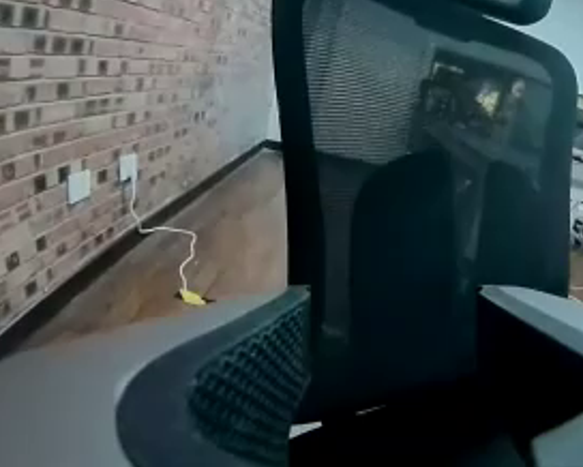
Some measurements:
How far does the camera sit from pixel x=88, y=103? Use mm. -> roughly 924 millimeters
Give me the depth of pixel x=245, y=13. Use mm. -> roughly 1661 millimeters
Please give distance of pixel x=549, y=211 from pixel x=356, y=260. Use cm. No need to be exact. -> roughly 30 centimeters
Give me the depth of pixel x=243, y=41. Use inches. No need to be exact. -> roughly 71 inches
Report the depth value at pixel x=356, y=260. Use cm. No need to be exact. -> roughly 33 centimeters
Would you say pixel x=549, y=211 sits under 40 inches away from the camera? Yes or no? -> yes
